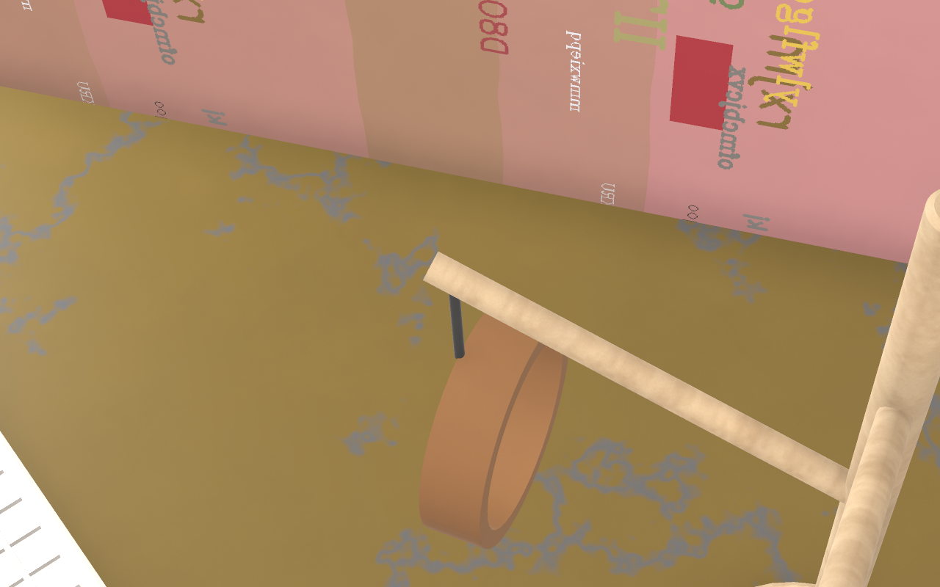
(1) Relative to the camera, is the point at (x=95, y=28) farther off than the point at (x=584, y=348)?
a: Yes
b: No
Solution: a
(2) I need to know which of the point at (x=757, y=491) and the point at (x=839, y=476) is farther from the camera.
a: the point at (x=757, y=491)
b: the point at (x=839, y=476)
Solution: a
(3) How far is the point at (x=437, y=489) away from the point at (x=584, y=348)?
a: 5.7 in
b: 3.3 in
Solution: b
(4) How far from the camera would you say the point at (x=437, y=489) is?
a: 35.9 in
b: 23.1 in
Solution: b
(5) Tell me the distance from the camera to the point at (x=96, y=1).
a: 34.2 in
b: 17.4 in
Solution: a
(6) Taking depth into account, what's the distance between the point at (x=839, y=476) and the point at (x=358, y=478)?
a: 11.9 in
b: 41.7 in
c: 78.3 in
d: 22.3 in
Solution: a
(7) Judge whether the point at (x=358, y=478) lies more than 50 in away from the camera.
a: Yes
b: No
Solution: b
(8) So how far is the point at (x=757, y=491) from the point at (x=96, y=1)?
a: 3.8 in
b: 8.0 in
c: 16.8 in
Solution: c
